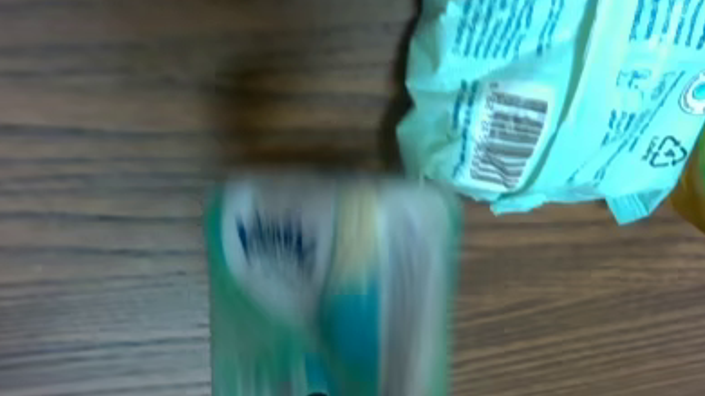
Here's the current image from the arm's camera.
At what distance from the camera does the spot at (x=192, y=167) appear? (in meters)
Roughly 0.148 m.
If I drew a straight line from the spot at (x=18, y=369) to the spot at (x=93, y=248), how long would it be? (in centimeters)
Roughly 4.3 cm.
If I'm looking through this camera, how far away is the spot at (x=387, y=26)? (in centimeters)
Roughly 14.3 cm.
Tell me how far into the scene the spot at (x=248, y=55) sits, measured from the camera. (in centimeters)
Roughly 14.0 cm.
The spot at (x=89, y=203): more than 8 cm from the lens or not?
Yes.
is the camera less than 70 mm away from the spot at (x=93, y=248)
No.
